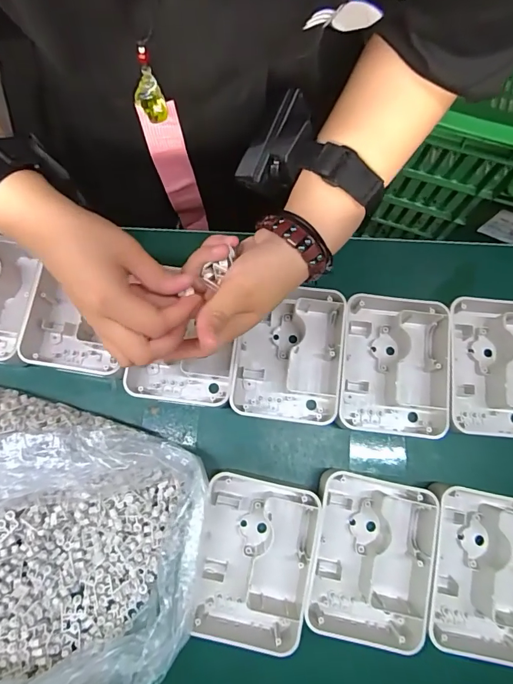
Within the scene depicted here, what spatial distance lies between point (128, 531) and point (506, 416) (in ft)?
1.206

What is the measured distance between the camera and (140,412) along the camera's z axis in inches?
16.26

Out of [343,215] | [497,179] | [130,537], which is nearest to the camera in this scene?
[343,215]

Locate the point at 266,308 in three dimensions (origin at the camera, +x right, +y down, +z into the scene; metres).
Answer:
(0.007, -0.023, 0.291)

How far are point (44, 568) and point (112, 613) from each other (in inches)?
2.77

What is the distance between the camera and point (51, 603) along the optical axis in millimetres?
355

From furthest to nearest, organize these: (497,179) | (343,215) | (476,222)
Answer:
(476,222), (497,179), (343,215)

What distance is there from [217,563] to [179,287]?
9.91 inches

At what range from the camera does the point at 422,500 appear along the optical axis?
36.1cm

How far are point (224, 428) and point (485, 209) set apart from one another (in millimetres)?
415

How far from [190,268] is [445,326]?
250 millimetres

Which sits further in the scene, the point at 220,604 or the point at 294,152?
the point at 220,604

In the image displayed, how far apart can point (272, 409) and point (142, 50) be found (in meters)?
0.301

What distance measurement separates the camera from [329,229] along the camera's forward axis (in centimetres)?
28.6

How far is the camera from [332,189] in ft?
0.927

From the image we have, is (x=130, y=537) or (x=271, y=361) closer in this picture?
(x=130, y=537)

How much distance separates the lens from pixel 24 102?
0.365m

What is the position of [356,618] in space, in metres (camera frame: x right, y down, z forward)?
(0.088, 0.242, 0.368)

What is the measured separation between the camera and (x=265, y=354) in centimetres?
42.2

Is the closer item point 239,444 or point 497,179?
point 239,444

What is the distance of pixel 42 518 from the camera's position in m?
0.357

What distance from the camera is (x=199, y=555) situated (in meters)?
0.333

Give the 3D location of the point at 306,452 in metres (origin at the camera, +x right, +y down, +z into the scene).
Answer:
(0.048, 0.107, 0.406)
